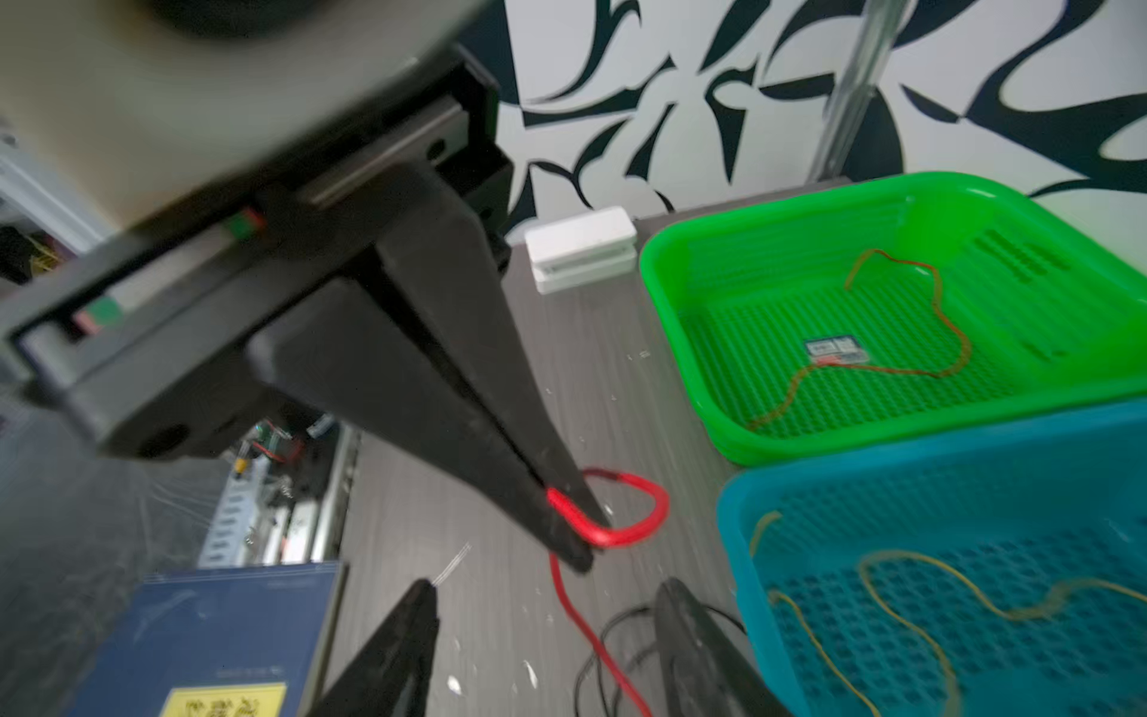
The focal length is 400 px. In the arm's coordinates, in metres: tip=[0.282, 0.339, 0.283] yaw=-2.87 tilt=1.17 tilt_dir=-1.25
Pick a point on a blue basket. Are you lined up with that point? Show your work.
Blue basket: pixel (1021, 501)
Where the gripper would land if lowered straight down: (595, 682)
Gap right in the picture ≈ 0.325 m
Gap up in the picture ≈ 0.098 m
Picture right, in the arm's axes = (cos(yaw), sin(yaw)) = (cos(-2.87), sin(-2.87)) = (-0.963, -0.268)
Picture up, in the arm's axes = (-sin(yaw), cos(yaw)) = (0.268, -0.963)
Move = gap right × picture right + gap up × picture up = 0.325 × (-0.963, -0.268) + 0.098 × (0.268, -0.963) = (-0.287, -0.181) m
Target = tip + move = (0.282, 0.339) + (-0.287, -0.181) = (-0.005, 0.158) m
Distance to move = √((-0.287)² + (-0.181)²) = 0.339 m
Lined up (within 0.02 m)? 0.339 ≥ 0.02, so no
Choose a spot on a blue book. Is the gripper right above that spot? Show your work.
Blue book: pixel (217, 646)
Where the gripper would land if lowered straight down: (595, 682)
Gap right in the picture ≈ -0.308 m
Gap up in the picture ≈ 0.021 m
Picture right, in the arm's axes = (cos(yaw), sin(yaw)) = (cos(-2.87), sin(-2.87)) = (-0.963, -0.268)
Picture up, in the arm's axes = (-sin(yaw), cos(yaw)) = (0.268, -0.963)
Move = gap right × picture right + gap up × picture up = -0.308 × (-0.963, -0.268) + 0.021 × (0.268, -0.963) = (0.302, 0.062) m
Target = tip + move = (0.282, 0.339) + (0.302, 0.062) = (0.584, 0.401) m
Distance to move = √(0.302² + 0.062²) = 0.308 m
Lined up (within 0.02 m)? 0.308 ≥ 0.02, so no
